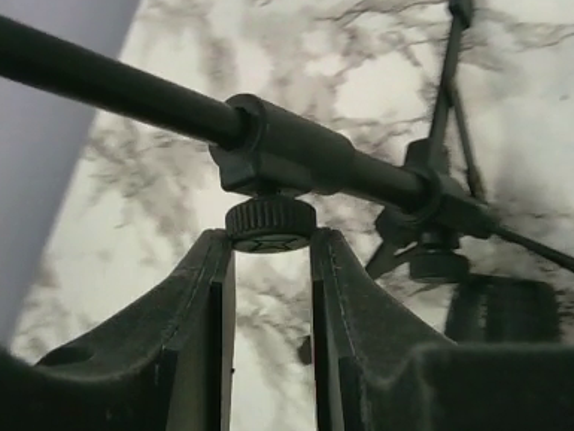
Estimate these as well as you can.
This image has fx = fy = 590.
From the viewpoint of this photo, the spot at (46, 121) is 0.51 m away.
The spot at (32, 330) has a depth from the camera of 0.50 m.
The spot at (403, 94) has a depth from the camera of 0.30 m.
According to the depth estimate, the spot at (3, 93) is 0.48 m from the camera.
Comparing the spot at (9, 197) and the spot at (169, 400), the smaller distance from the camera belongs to the spot at (169, 400).
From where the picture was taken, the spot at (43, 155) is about 0.52 m away.
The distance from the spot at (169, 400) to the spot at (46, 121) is 0.49 m.
